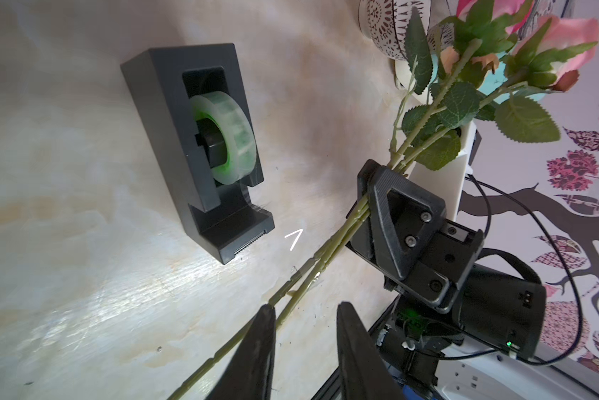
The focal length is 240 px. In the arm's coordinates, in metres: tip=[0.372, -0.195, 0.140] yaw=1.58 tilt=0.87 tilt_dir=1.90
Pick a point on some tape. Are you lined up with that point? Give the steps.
Tape: pixel (226, 138)
Where the gripper would land if lowered vertically: (209, 254)
Error right in the image ≈ 0.006 m
Error up in the image ≈ 0.065 m
Image right, in the arm's axes = (cos(yaw), sin(yaw)) = (cos(1.58), sin(1.58)) = (-0.009, 1.000)
Image up, in the arm's axes = (-sin(yaw), cos(yaw)) = (-1.000, -0.009)
Move = error right × image right + error up × image up = 0.006 × (-0.009, 1.000) + 0.065 × (-1.000, -0.009) = (-0.065, 0.005) m
Goal = tip + move = (0.372, -0.195) + (-0.065, 0.005) = (0.307, -0.190) m
Distance to move = √((-0.065)² + 0.005²) = 0.065 m
Lined up (within 0.02 m)? 0.065 ≥ 0.02, so no
